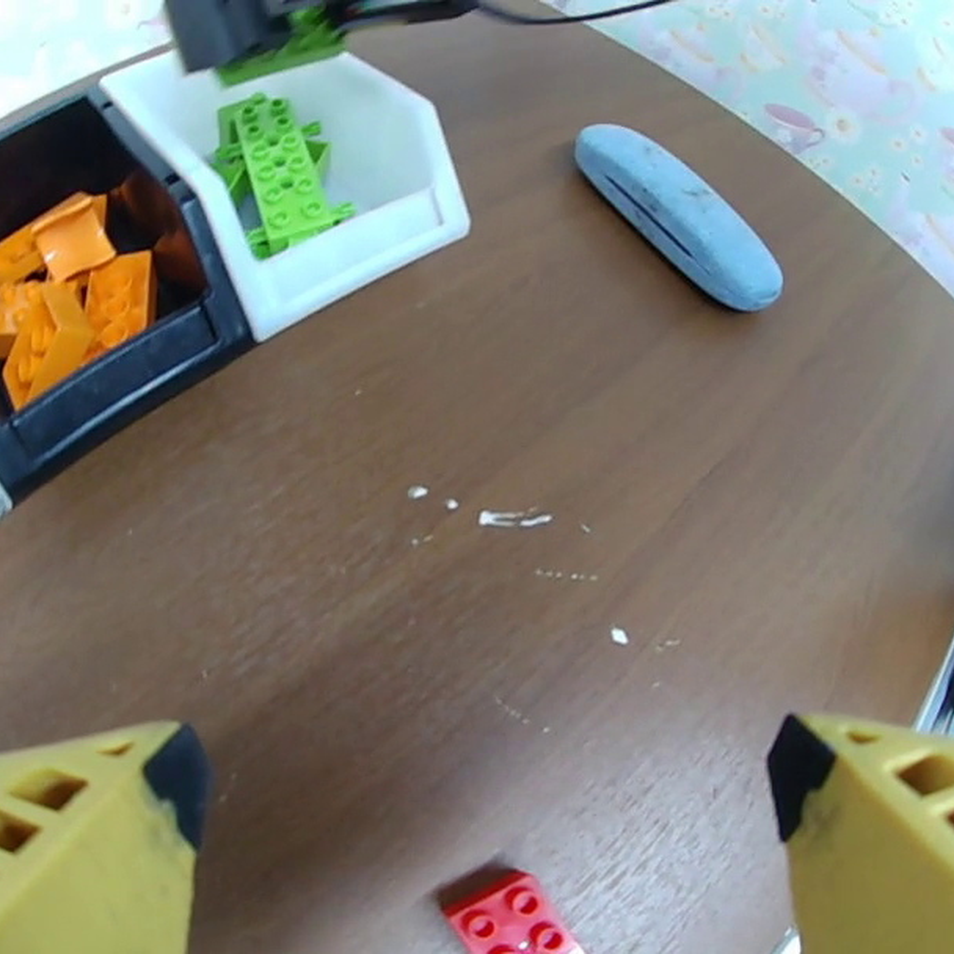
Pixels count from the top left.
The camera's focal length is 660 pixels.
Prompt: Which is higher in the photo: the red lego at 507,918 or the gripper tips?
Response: The gripper tips

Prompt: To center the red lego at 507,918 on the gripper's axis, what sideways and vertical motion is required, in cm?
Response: Right 0.9 cm / down 12.3 cm

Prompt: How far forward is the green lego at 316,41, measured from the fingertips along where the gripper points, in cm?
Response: 17.7 cm

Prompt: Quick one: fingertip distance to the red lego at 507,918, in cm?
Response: 12.6 cm

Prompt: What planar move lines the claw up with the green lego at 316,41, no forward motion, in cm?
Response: Left 5.6 cm / up 12.5 cm

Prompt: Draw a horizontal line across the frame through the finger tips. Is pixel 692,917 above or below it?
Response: Below

